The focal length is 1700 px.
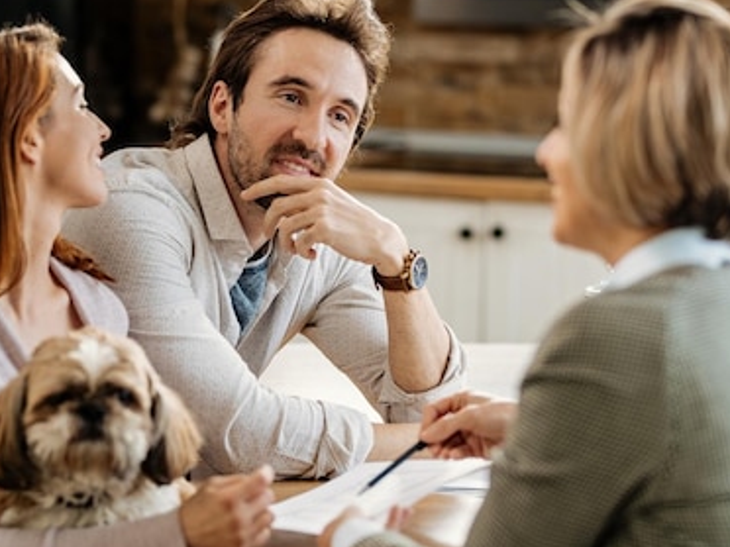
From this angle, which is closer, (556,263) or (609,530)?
(609,530)

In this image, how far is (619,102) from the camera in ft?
4.61

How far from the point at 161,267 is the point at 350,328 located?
0.42m

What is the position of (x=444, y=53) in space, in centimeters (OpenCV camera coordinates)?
(24, -68, 521)

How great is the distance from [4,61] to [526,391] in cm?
71

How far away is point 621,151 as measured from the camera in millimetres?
1405

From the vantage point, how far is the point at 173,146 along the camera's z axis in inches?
96.9

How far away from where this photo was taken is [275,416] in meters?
2.00

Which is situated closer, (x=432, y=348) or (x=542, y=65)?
(x=432, y=348)

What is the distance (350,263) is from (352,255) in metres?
0.28

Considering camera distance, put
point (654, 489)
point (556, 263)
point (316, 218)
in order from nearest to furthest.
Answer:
point (654, 489), point (316, 218), point (556, 263)

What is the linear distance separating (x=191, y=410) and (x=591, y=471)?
748mm

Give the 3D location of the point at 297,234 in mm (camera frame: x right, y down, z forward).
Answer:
(-87, -51, 2190)

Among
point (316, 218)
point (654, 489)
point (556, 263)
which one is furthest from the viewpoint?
point (556, 263)

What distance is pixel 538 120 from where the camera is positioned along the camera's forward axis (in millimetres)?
5205

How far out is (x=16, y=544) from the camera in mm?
1582

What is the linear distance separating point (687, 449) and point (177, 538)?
51 centimetres

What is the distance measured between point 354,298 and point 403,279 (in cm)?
22

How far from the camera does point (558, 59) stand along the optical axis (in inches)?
203

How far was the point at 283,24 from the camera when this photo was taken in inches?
94.5

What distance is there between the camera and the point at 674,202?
1.43m

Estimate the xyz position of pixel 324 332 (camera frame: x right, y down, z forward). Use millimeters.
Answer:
(-58, 85, 2466)
